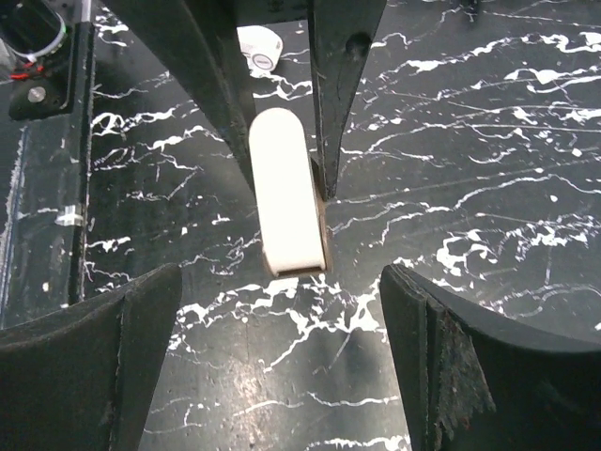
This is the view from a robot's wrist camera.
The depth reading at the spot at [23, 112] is 397 mm.
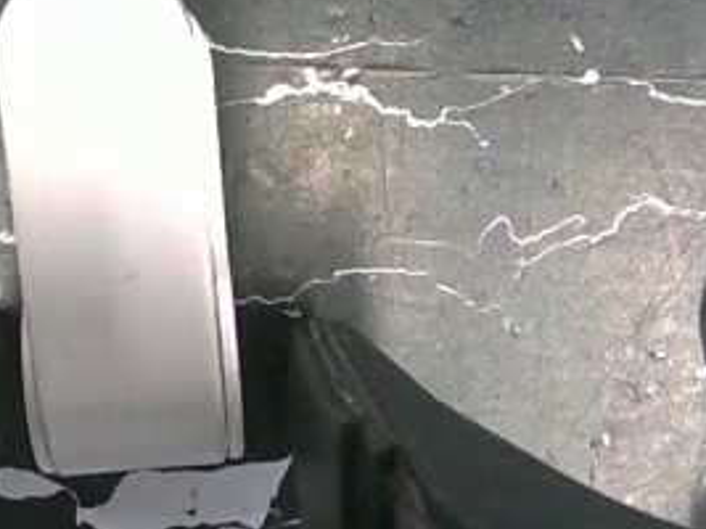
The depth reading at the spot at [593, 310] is 163 mm.
